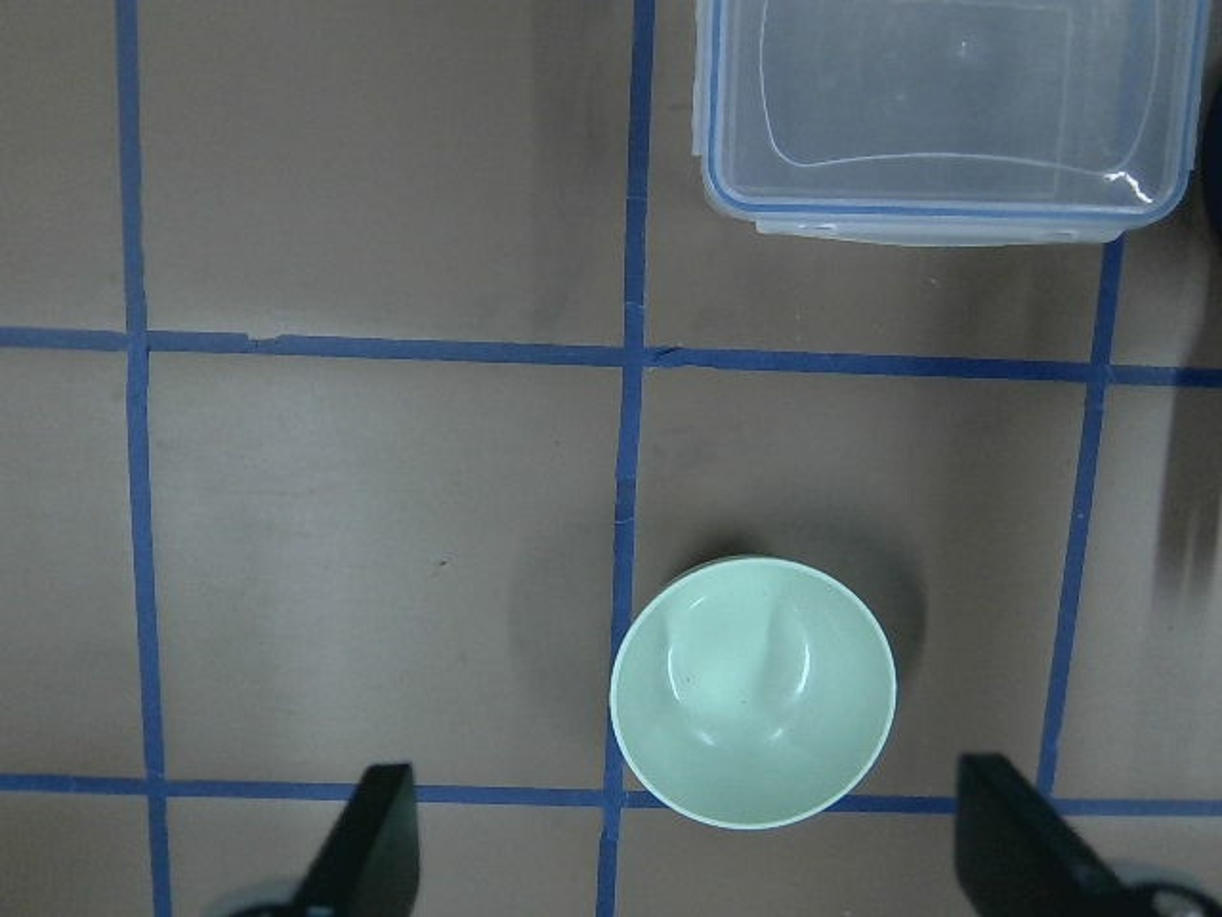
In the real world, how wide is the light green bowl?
Approximately 5.3 inches.

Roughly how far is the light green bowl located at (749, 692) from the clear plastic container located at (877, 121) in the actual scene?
Approximately 11.2 inches.

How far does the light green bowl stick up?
Approximately 2.0 inches.

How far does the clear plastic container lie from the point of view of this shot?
Approximately 14.3 inches.

